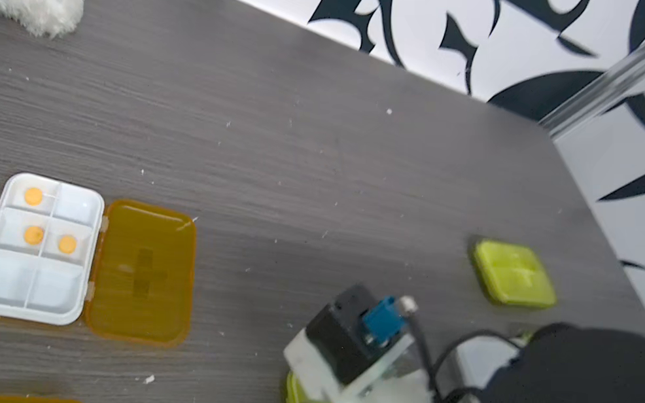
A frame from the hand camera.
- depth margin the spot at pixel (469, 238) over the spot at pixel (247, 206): 6.9 in
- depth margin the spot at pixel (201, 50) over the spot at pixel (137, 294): 7.2 in
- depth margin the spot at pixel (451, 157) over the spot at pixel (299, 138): 6.6 in
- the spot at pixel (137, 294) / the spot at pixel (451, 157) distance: 19.2 in
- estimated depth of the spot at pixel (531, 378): 5.7 in
